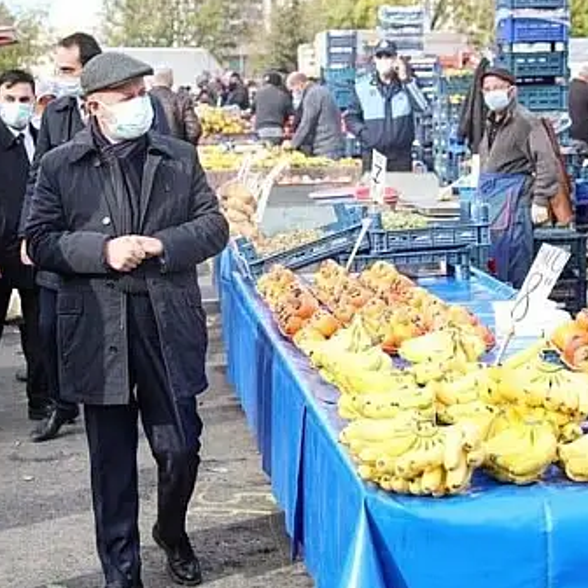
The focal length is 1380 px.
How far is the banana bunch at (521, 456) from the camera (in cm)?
332.2
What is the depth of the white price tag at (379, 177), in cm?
843.8
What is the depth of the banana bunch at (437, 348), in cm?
434.8
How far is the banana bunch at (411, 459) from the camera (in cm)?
324.8
